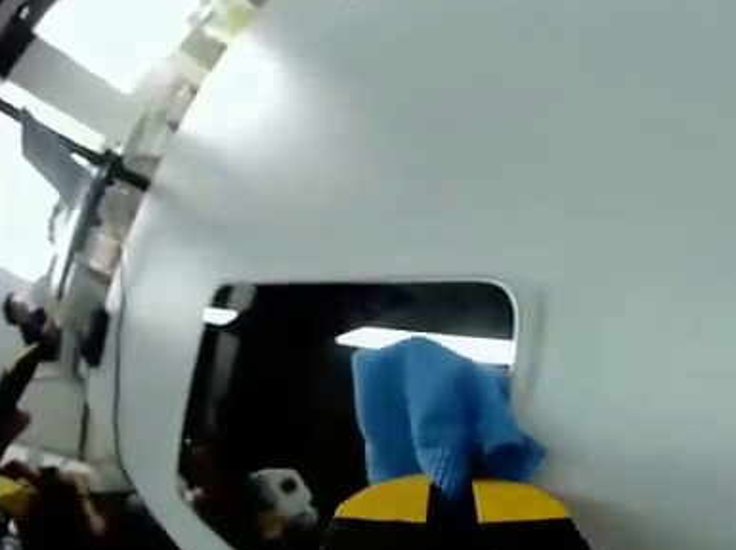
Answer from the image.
What's the distance from my viewpoint to pixel (348, 8)? Don't use digits. -> Thirty-nine centimetres.
I'd like to know which is nearer the camera: pixel (194, 405) or pixel (692, 434). -> Pixel (692, 434).
Checking: how far is pixel (356, 21) from my camera right now? Don't use digits. -> Thirty-five centimetres.
Measure how far pixel (348, 8) and pixel (704, 310) are from each other. Don't use digits. -> Forty-five centimetres.
Estimate how far from the lens pixel (207, 163) is. Don't use digits. -> Forty-five centimetres.
dist pixel (119, 337) to pixel (207, 163)? Don't use digits. -> Twenty-seven centimetres.
What depth does the camera see pixel (119, 337) at? Don't use digits. -> Forty-eight centimetres.
Report the depth value at pixel (704, 310). Don't use digits. -> Nine centimetres.
